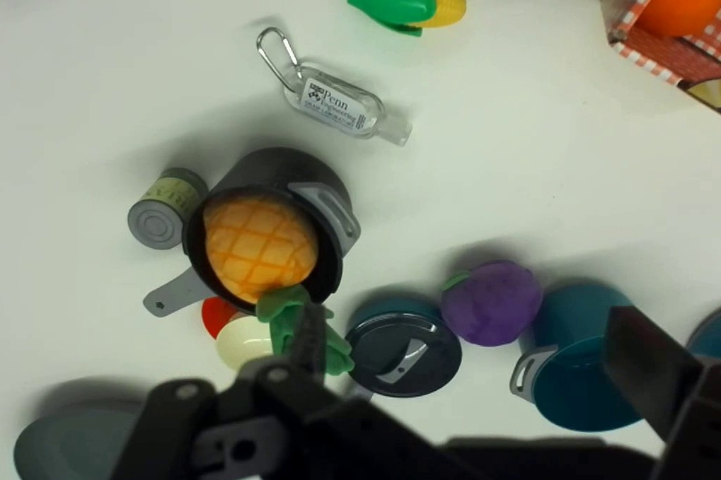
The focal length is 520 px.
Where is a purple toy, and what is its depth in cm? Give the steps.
Position in the image: (494, 294)
Edges: (447, 324), (539, 284)
Size in the image = √((539 − 447)² + (324 − 284)²) = 100 px
Physical size ≈ 8.3 cm
Distance = focal length × physical size ÷ size in the image = 520 × 8.3 ÷ 100 = 43.2 cm
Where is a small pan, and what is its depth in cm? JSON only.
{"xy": [280, 172], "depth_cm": 36.4}
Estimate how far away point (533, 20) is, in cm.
35.8
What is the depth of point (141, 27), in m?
0.373
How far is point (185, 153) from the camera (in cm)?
42.3
